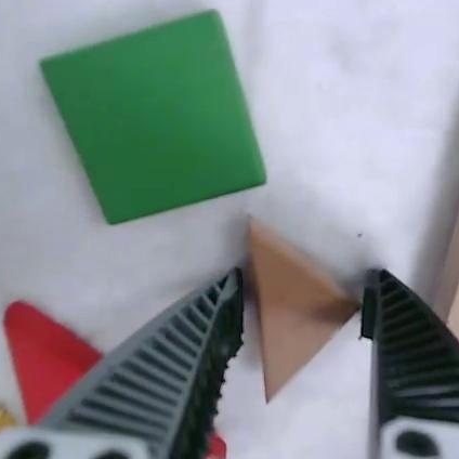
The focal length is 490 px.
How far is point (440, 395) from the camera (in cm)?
8.2
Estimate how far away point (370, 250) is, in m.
0.115
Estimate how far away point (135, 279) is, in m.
0.116
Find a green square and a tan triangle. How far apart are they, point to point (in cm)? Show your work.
Green square: pixel (151, 101), depth ≈ 9.4 cm
Tan triangle: pixel (302, 304), depth ≈ 11.0 cm
Offset in the image plane ≈ 5.2 cm
Depth offset = 11.0 − 9.4 = 1.6 cm
Distance = √(offset in the image plane² + depth offset²) = √(5.2² + 1.6²) = 5.4 cm
